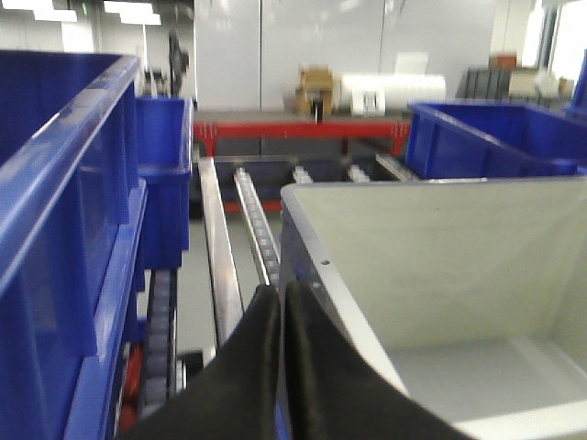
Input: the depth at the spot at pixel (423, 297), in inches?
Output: Depth: 20.7 inches.
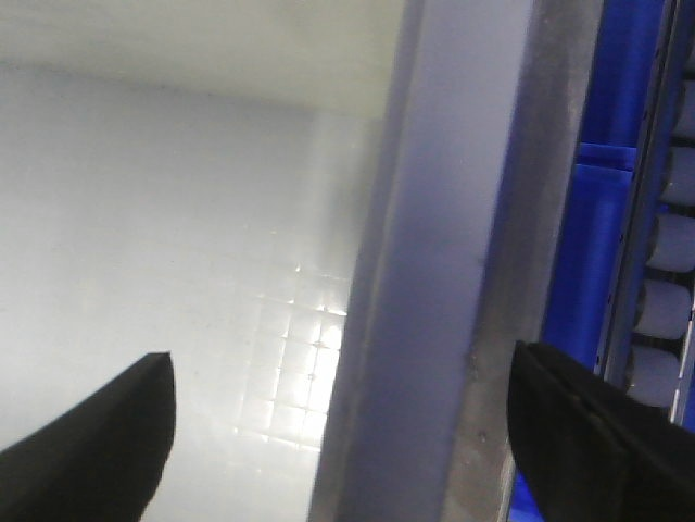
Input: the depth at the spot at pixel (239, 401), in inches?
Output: Depth: 11.4 inches.
